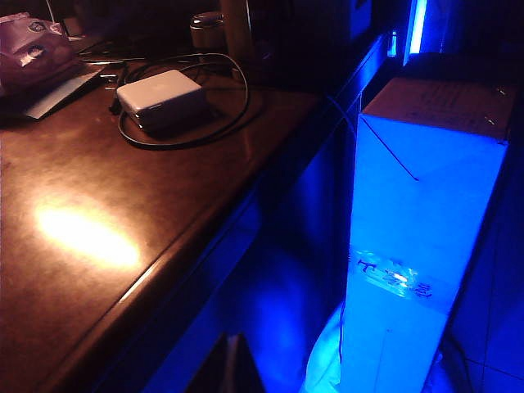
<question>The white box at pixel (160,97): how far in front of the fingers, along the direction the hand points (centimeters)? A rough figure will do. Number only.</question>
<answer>33</answer>
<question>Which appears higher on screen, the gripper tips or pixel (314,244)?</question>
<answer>pixel (314,244)</answer>
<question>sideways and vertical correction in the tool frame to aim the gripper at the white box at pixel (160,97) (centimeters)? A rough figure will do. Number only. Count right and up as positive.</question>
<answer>-11, -4</answer>
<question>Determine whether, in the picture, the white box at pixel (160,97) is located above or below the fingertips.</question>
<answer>above</answer>
